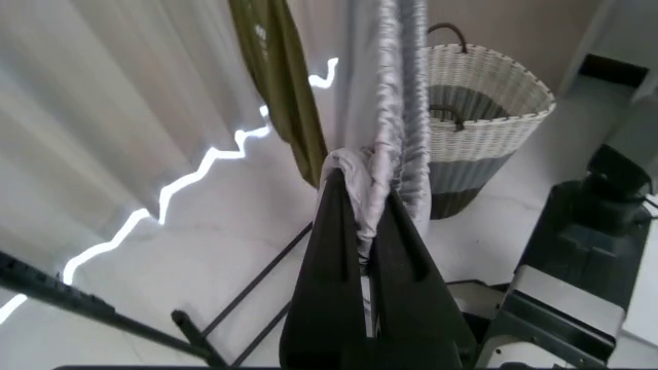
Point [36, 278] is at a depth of 18 inches.
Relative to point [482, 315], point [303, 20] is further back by 29 inches.
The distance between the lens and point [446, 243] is 44 inches.
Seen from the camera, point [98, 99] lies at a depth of 39 inches.
